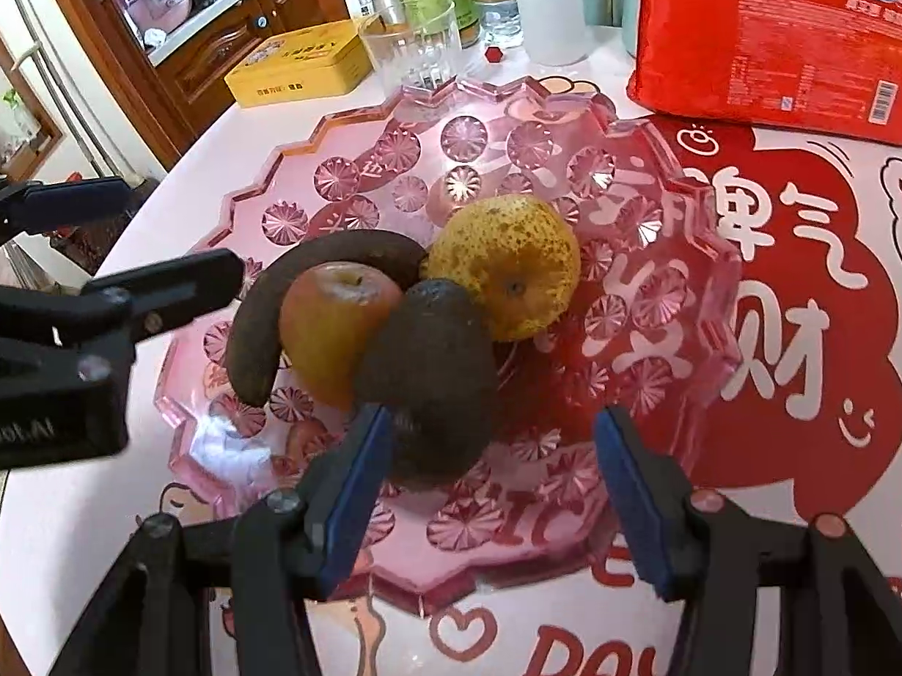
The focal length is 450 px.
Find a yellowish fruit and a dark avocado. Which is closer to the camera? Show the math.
Yellowish fruit: pixel (510, 249), depth ≈ 18.5 cm
Dark avocado: pixel (427, 365), depth ≈ 15.5 cm
Depths: 15.5 < 18.5
Answer: dark avocado
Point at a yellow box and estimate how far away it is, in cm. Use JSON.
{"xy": [317, 60], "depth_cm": 38.3}
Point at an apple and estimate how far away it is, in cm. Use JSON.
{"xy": [330, 311], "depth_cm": 17.8}
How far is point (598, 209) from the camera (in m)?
0.228
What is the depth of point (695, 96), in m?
0.287
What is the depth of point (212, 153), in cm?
41.3
